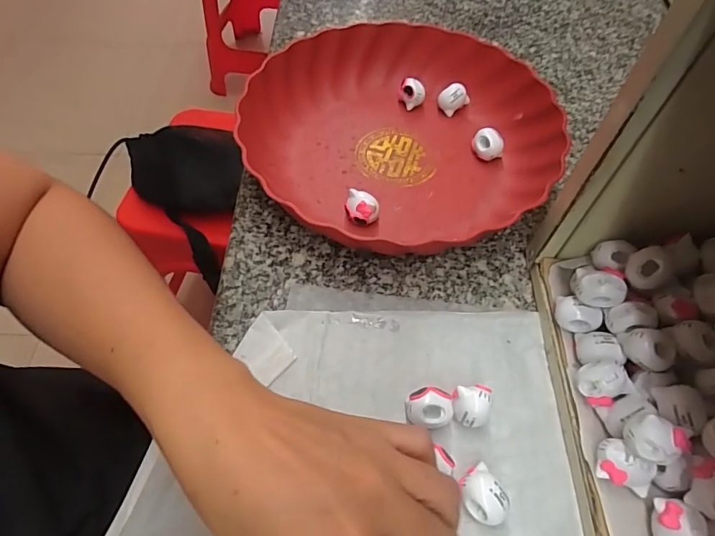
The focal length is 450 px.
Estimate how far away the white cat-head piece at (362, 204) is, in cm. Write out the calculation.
Edge pixels: (362, 190), (362, 224)
Real size ≈ 2.5 cm
Size in pixels = 224 − 190 = 34 px
Depth = focal length × real size / size in pixels = 450 × 2.5 / 34 = 33.1 cm
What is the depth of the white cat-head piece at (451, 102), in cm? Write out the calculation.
Edge pixels: (439, 108), (465, 88)
Real size ≈ 2.9 cm
Size in pixels = √((465 − 439)² + (108 − 88)²) = 33 px
Depth = focal length × real size / size in pixels = 450 × 2.9 / 33 = 39.5 cm
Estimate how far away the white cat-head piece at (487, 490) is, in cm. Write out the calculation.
Edge pixels: (464, 473), (503, 522)
Real size ≈ 3.2 cm
Size in pixels = √((503 − 464)² + (522 − 473)²) = 63 px
Depth = focal length × real size / size in pixels = 450 × 3.2 / 63 = 22.9 cm
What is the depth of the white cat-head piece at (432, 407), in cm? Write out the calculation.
Edge pixels: (404, 407), (453, 407)
Real size ≈ 2.7 cm
Size in pixels = 453 − 404 = 49 px
Depth = focal length × real size / size in pixels = 450 × 2.7 / 49 = 24.8 cm
